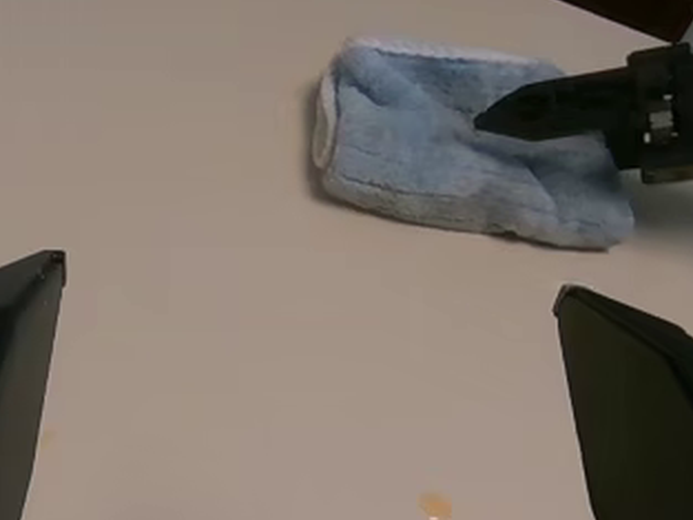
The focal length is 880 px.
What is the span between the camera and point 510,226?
18.03 inches

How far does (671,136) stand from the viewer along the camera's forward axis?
453 millimetres

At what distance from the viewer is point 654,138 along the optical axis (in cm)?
45.8

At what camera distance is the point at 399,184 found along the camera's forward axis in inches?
17.13
